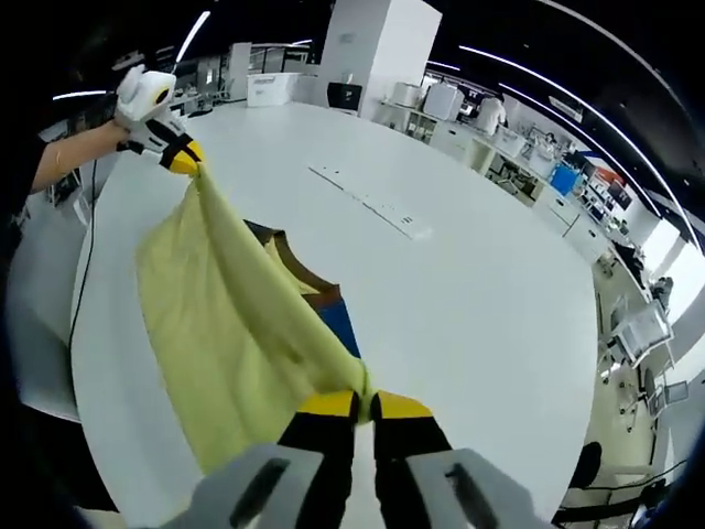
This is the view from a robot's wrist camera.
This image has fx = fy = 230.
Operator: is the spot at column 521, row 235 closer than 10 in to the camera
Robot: no
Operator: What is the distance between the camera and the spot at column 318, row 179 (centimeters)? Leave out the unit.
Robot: 43.2
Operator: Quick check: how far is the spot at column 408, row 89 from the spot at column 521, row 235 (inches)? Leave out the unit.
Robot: 88.4
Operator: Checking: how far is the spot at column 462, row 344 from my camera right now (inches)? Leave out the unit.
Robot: 9.8
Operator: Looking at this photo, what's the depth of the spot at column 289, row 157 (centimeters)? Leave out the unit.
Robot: 49.0
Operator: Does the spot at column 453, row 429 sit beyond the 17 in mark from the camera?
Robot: no
